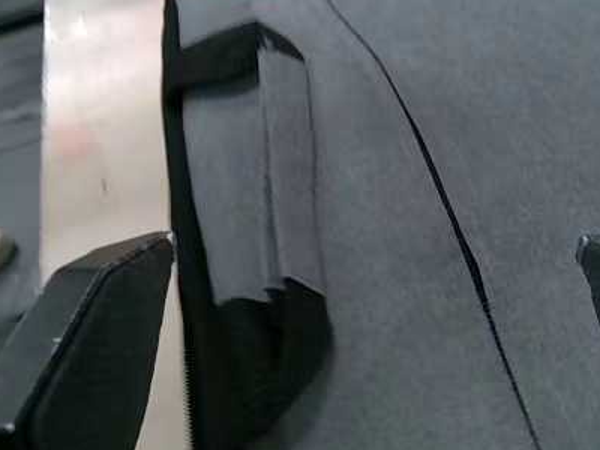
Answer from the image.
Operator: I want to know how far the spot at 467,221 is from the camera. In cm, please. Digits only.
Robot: 19.3
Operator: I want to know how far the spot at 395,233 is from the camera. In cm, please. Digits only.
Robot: 19.7
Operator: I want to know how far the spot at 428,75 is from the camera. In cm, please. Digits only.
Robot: 24.5
